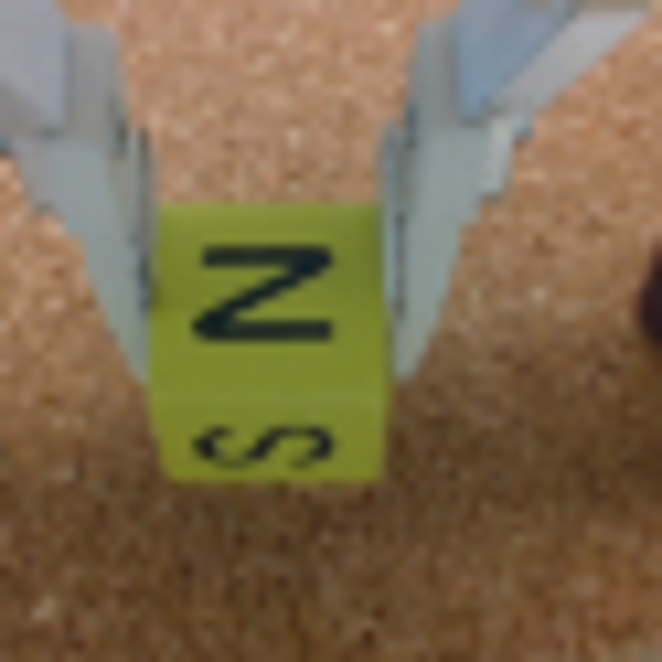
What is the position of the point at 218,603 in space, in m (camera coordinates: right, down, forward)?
(-0.020, 0.048, 0.199)

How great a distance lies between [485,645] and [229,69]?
0.477 feet

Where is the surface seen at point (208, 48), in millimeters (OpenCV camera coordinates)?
(-29, -68, 269)

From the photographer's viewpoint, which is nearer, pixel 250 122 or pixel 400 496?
pixel 400 496

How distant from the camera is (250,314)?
0.587 feet

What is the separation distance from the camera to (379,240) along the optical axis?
0.18 meters

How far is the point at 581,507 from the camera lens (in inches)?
8.09

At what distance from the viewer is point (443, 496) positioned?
0.21 metres

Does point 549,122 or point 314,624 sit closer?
point 314,624

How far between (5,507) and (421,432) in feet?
0.26

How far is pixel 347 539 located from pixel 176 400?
0.150 ft

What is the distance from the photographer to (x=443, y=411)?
0.22 meters

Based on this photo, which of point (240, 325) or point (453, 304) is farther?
point (453, 304)

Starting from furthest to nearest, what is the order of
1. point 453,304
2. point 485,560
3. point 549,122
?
1. point 549,122
2. point 453,304
3. point 485,560

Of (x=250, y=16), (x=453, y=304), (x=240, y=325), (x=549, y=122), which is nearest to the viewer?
(x=240, y=325)

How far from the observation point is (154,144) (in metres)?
0.25

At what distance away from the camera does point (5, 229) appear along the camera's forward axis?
24.3 cm

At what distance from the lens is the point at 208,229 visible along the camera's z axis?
18.1 cm

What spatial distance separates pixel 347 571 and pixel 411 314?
50mm

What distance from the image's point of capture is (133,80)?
0.867 feet

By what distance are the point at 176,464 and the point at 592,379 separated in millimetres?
82

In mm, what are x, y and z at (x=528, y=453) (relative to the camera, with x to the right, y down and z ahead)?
(37, 23, 211)
